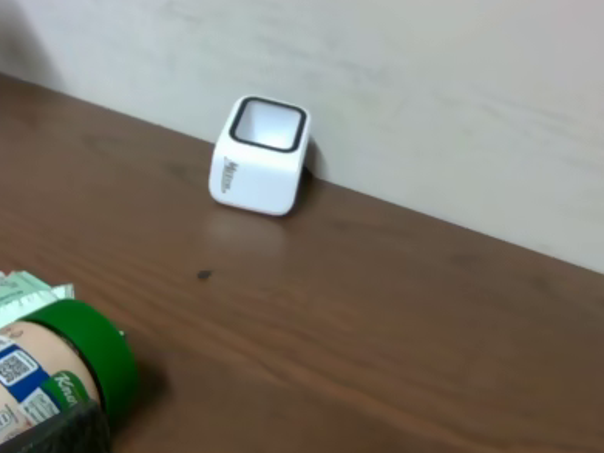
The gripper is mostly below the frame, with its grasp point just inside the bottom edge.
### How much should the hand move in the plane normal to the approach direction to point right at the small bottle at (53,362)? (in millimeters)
133 to the left, 63 down

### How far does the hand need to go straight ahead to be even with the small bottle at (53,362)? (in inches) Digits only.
4.3

